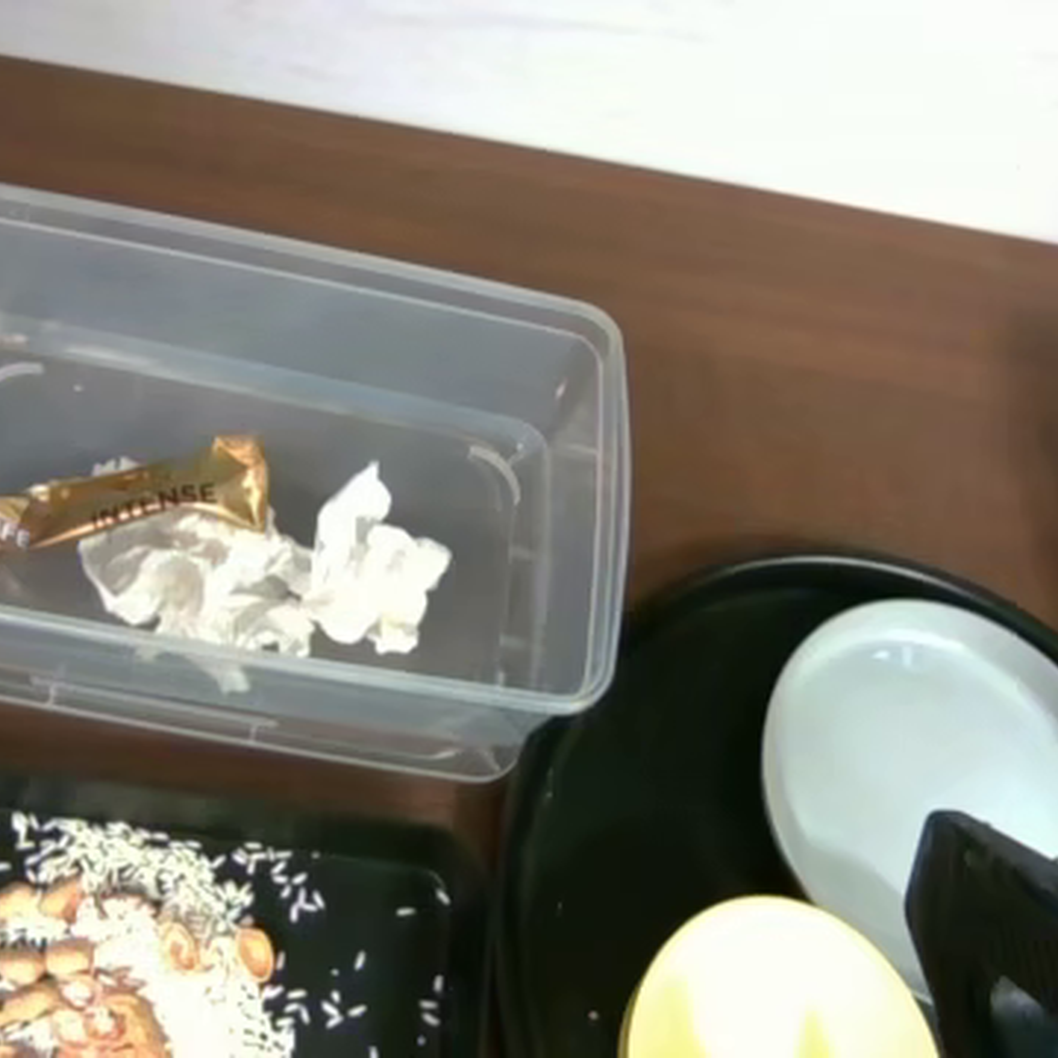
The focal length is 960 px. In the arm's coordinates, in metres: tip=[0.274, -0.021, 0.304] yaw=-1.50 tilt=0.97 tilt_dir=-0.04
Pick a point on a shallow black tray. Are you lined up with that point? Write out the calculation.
Shallow black tray: at (383, 868)
Where the gripper would land if lowered vertically: (316, 1008)
Gap right in the picture: about 0.024 m
Gap up in the picture: about 0.052 m
Picture right, in the arm's axes = (cos(yaw), sin(yaw)) = (cos(-1.50), sin(-1.50)) = (0.071, -0.997)
Picture up, in the arm's axes = (-sin(yaw), cos(yaw)) = (0.997, 0.071)
Move = gap right * picture right + gap up * picture up = 0.024 * (0.071, -0.997) + 0.052 * (0.997, 0.071) = (0.054, -0.020) m
New position = tip + move = (0.274, -0.021) + (0.054, -0.020) = (0.328, -0.041) m
Distance to move = sqrt(0.054^2 + (-0.020)^2) = 0.058 m
Lined up (within 0.02 m)? 0.058 >= 0.02, so no
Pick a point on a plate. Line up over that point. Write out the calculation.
Plate: at (927, 718)
Where the gripper would land if lowered vertically: (316, 1008)
Gap right in the picture: about 0.286 m
Gap up in the picture: about 0.130 m
Picture right, in the arm's axes = (cos(yaw), sin(yaw)) = (cos(-1.50), sin(-1.50)) = (0.071, -0.997)
Picture up, in the arm's axes = (-sin(yaw), cos(yaw)) = (0.997, 0.071)
Move = gap right * picture right + gap up * picture up = 0.286 * (0.071, -0.997) + 0.130 * (0.997, 0.071) = (0.150, -0.276) m
New position = tip + move = (0.274, -0.021) + (0.150, -0.276) = (0.424, -0.297) m
Distance to move = sqrt(0.150^2 + (-0.276)^2) = 0.314 m
Already lined up (within 0.02 m)? 0.314 >= 0.02, so no
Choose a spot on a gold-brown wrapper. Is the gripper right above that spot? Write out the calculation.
Gold-brown wrapper: at (213, 483)
Where the gripper would land if lowered vertically: (316, 1008)
Gap right in the picture: about -0.060 m
Gap up in the picture: about 0.197 m
Picture right, in the arm's axes = (cos(yaw), sin(yaw)) = (cos(-1.50), sin(-1.50)) = (0.071, -0.997)
Picture up, in the arm's axes = (-sin(yaw), cos(yaw)) = (0.997, 0.071)
Move = gap right * picture right + gap up * picture up = -0.060 * (0.071, -0.997) + 0.197 * (0.997, 0.071) = (0.192, 0.074) m
New position = tip + move = (0.274, -0.021) + (0.192, 0.074) = (0.466, 0.053) m
Distance to move = sqrt(0.192^2 + 0.074^2) = 0.206 m
Lined up (within 0.02 m)? 0.206 >= 0.02, so no
